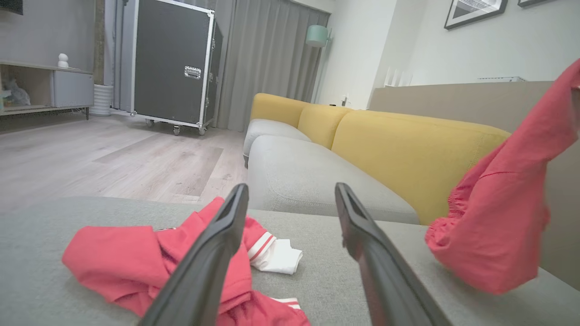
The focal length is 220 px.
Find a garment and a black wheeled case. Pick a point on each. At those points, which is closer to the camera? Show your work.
Garment: pixel (502, 217), depth ≈ 25.7 cm
Black wheeled case: pixel (172, 63), depth ≈ 216.7 cm
Depths: 25.7 < 216.7
Closer: garment
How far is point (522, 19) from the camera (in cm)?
103.1
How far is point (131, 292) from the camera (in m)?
0.195
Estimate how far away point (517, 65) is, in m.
1.043
